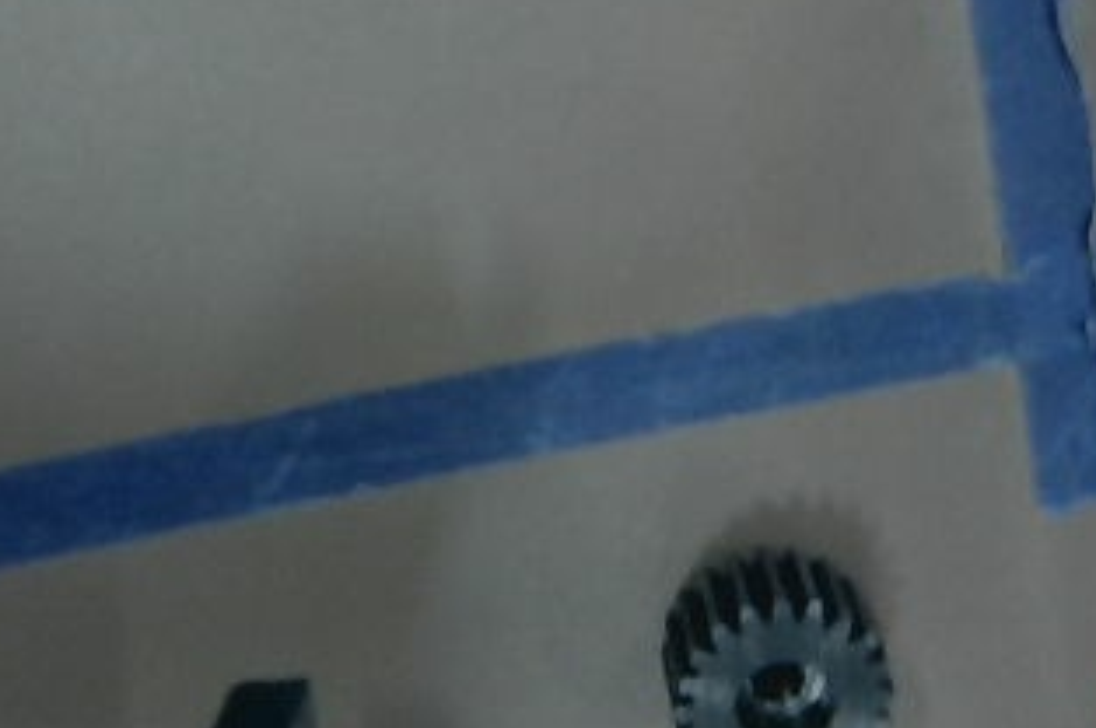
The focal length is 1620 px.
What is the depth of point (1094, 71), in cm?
15.6
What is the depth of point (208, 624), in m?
0.162
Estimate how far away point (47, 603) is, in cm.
16.1
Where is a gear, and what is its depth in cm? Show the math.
Pixel: (779, 687)
Edge pixels: (669, 698), (880, 645)
Span in the image = sqrt((880 - 669)^2 + (698 - 645)^2) = 218 px
True span ≈ 2.2 cm
Distance from the camera = focal length * true span / span in the image = 1620 * 2.2 / 218 = 16.3 cm
